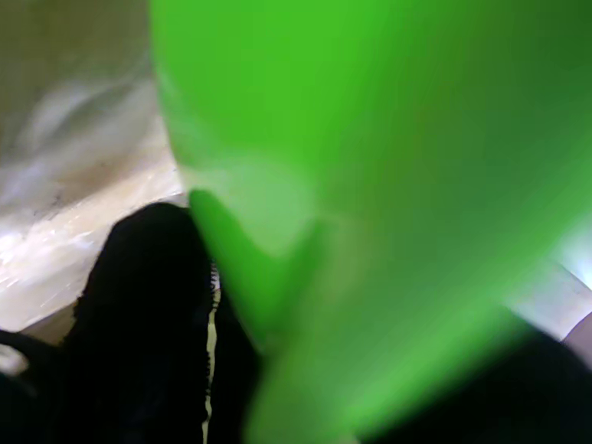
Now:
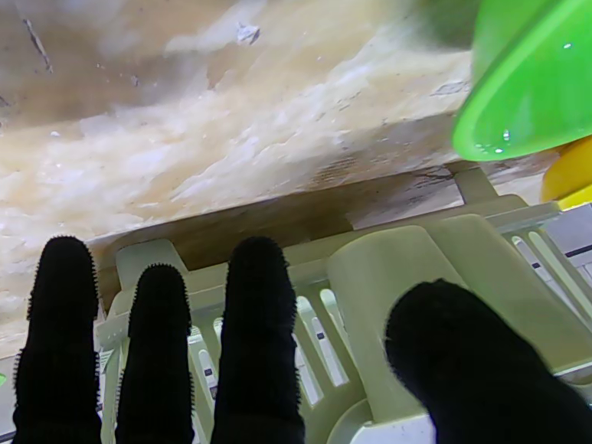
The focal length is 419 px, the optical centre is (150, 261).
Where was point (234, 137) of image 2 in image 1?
out of view
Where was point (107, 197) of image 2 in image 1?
out of view
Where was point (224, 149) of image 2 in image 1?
out of view
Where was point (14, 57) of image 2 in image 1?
out of view
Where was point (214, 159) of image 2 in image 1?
out of view
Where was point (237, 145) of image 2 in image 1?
out of view
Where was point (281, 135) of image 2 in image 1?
out of view
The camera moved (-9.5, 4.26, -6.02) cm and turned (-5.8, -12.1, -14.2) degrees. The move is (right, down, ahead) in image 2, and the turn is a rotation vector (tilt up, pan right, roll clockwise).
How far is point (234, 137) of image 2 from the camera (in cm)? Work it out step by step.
Same point in image 1: out of view, so can't triangulate
Depth by eye ≈ 20.9 cm
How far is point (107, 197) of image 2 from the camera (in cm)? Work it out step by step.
Same point in image 1: out of view, so can't triangulate
Depth by eye ≈ 22.9 cm
